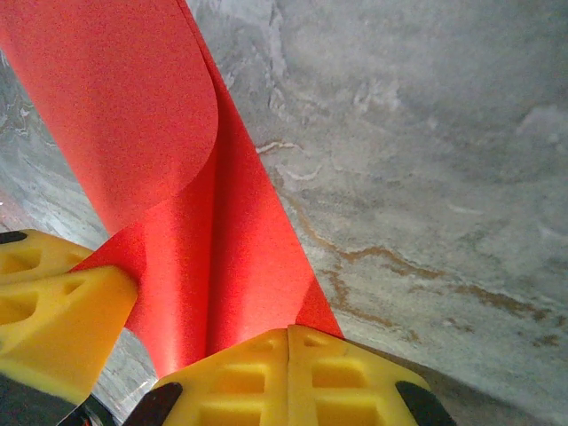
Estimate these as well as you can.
Can you tell how far the surface at x=298, y=370 is from the camera?
=> roughly 0.068 m
Checking: how far is the surface at x=280, y=105 from my camera right now?
=> roughly 0.066 m
Is the surface at x=353, y=355 or the surface at x=156, y=177 the nearer one?
=> the surface at x=353, y=355
